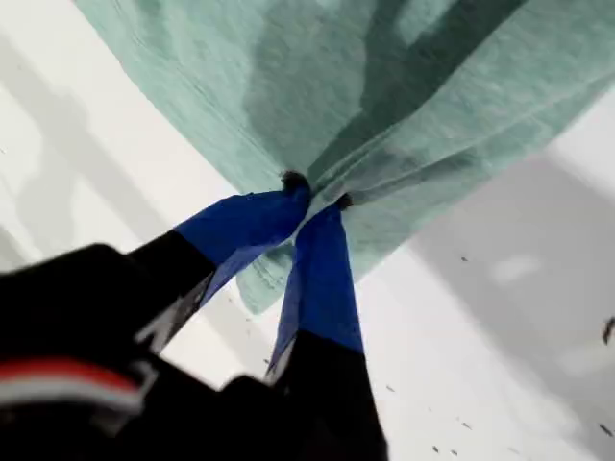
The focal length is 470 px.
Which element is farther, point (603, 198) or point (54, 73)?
point (54, 73)

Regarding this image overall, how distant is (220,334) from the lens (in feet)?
0.863

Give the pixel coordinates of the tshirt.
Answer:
(403, 86)

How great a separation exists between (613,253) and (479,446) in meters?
0.115

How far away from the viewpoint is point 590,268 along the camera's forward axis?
143mm

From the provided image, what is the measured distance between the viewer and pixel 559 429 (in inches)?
7.23

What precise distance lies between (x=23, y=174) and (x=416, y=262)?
0.235 m

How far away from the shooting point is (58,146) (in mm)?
248

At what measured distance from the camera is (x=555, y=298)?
15.3 centimetres

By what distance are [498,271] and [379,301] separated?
0.049 m

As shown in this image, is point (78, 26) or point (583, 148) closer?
point (583, 148)

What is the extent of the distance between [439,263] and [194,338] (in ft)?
0.549

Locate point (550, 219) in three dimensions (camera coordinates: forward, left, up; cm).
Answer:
(14.1, -7.3, 0.3)

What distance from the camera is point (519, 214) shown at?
0.145 meters

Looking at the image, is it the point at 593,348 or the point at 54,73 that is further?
the point at 54,73

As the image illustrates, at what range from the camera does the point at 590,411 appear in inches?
6.79

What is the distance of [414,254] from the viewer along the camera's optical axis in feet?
0.556

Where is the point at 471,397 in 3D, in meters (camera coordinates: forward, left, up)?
(0.196, -0.069, -0.069)
